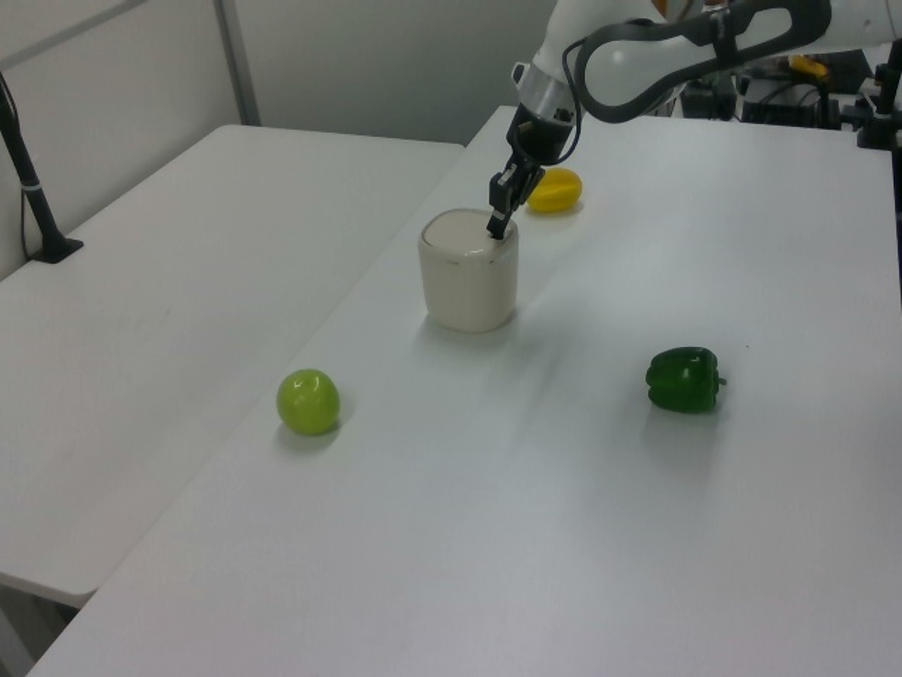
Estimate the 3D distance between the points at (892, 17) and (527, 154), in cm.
42.1
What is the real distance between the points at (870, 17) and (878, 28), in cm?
1.7
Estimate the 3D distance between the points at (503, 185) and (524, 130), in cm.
7.2
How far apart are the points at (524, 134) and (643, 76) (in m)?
0.209
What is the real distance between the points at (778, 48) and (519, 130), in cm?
33.0
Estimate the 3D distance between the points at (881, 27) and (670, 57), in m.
0.203
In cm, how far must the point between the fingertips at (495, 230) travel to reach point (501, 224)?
1.8
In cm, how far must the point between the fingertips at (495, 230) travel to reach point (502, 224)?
2.0
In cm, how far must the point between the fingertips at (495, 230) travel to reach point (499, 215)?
2.9
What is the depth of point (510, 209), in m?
1.148
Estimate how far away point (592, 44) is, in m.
0.921
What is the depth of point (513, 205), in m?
1.147
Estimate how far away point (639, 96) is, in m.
0.909
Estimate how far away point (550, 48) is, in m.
1.024
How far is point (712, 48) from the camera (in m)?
0.871
